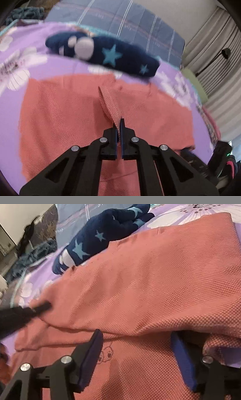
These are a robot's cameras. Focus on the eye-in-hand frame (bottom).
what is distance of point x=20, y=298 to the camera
61.4 cm
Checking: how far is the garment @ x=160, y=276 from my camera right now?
14.0 cm
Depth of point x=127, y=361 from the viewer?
11.3 cm
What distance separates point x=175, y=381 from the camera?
8.0 cm
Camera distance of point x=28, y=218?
113.3 cm
